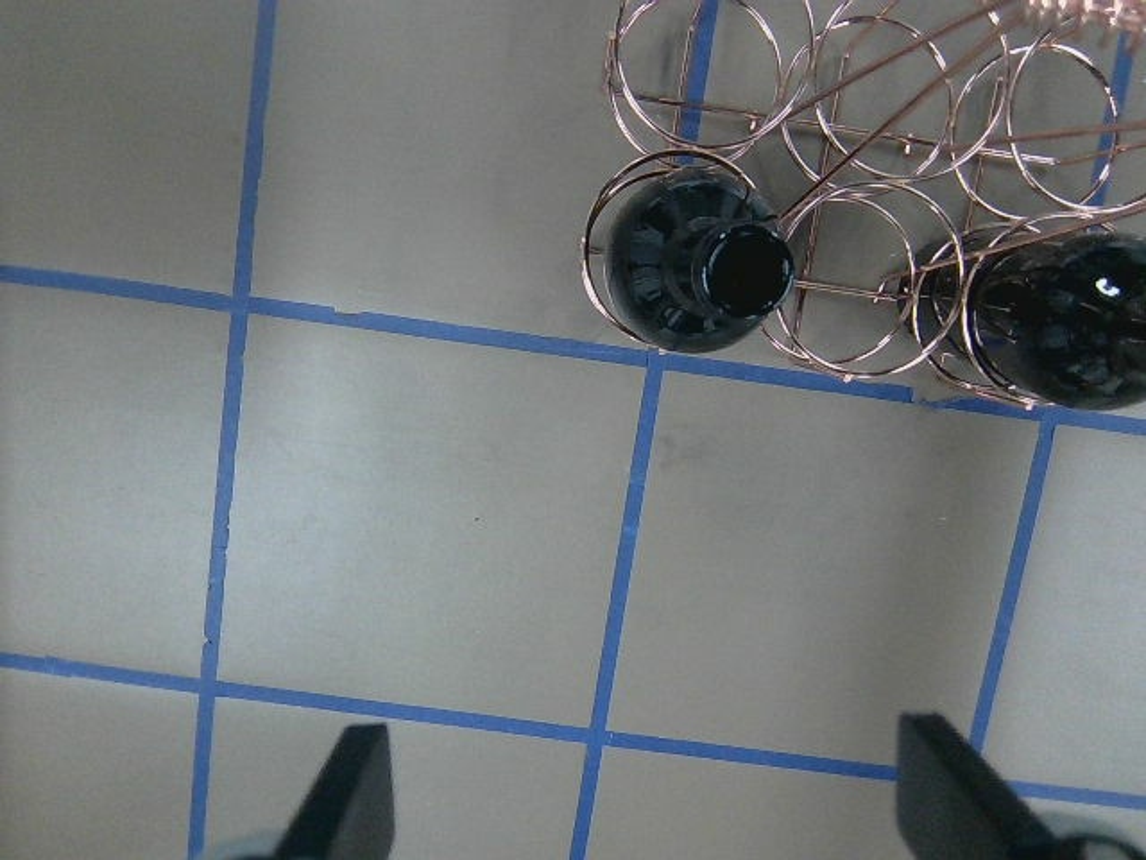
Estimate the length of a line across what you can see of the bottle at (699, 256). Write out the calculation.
True size ≈ 6.9 cm
Opposite edges: (632, 328), (757, 195)
Apparent size = √((757 − 632)² + (328 − 195)²) = 183 px
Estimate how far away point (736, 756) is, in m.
0.524
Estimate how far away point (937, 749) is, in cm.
13.0
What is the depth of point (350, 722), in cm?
51.9
